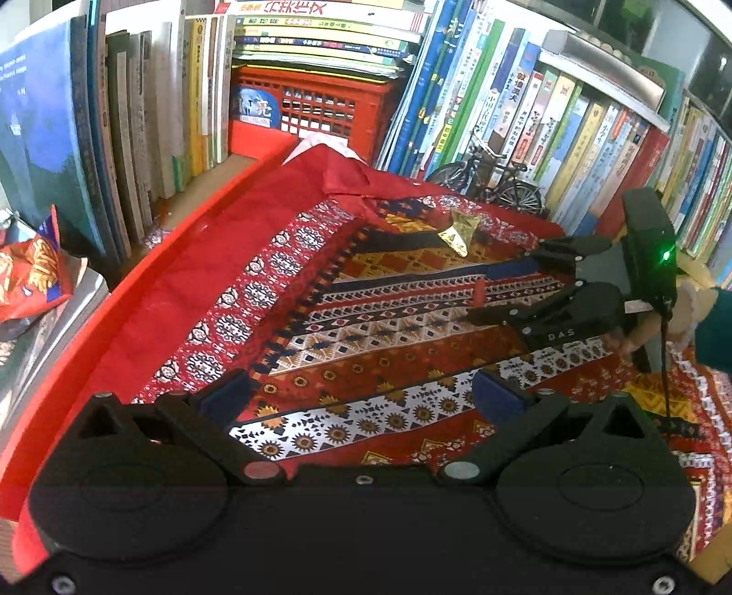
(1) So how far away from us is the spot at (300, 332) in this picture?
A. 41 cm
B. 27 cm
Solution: B
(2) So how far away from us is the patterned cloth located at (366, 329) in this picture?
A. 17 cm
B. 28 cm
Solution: B
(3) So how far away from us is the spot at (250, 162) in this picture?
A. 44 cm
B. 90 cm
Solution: A
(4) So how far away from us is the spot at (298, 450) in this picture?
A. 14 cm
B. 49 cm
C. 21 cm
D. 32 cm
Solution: C
